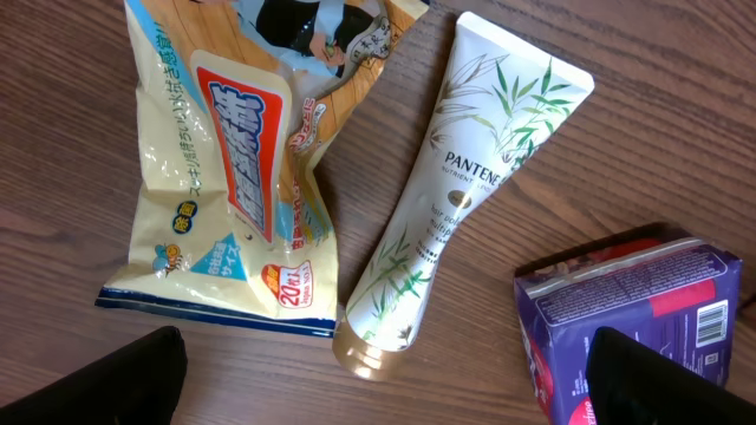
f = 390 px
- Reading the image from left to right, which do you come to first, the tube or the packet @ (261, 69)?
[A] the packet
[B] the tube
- [A] the packet
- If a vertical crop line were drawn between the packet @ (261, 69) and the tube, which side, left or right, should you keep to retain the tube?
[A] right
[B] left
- [A] right
